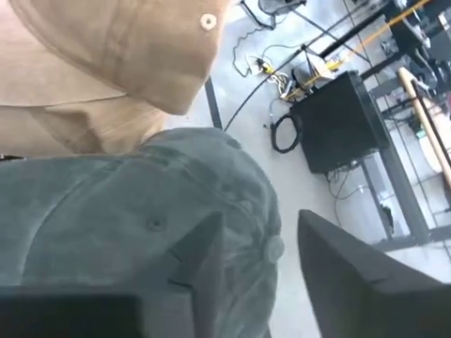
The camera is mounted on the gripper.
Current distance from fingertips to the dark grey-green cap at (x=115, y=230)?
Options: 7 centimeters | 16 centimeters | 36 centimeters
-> 7 centimeters
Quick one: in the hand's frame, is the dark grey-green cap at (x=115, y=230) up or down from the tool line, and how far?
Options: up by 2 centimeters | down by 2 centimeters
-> down by 2 centimeters
